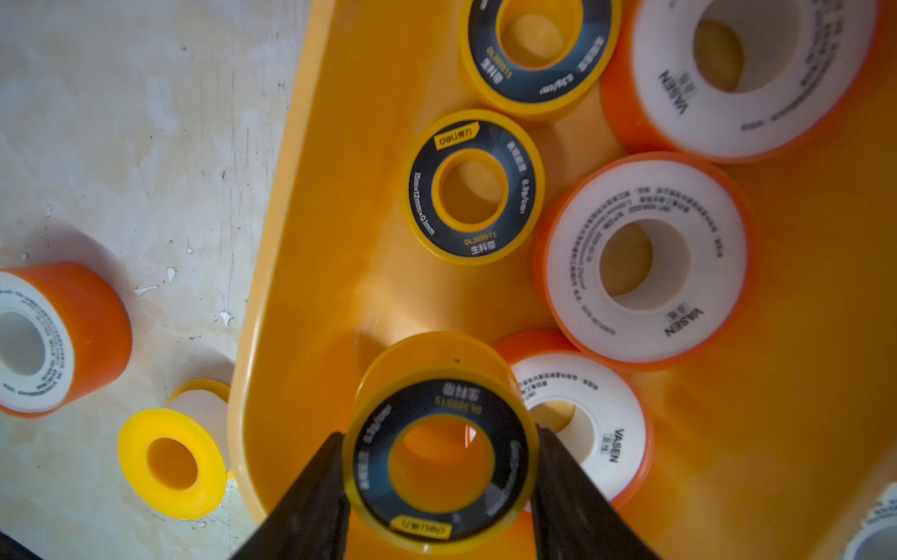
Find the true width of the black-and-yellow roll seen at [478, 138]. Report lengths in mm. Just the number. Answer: 53
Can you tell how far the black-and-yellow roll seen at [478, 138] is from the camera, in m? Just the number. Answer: 0.119
